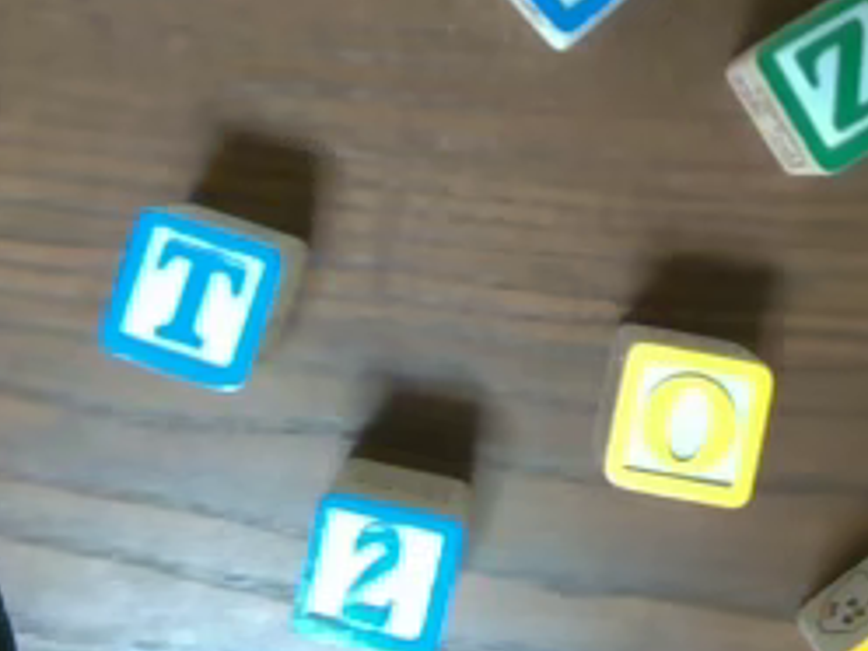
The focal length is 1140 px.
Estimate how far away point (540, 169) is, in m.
0.257
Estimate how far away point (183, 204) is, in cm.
25.4
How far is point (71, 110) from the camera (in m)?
0.253
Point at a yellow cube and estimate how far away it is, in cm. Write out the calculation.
Pixel: (687, 383)
Edge pixels: (670, 494), (700, 336)
Size in pixels = √((700 - 670)² + (494 - 336)²) = 161 px
Physical size ≈ 3.2 cm
Distance from the camera = focal length · physical size / size in pixels = 1140 · 3.2 / 161 = 22.7 cm
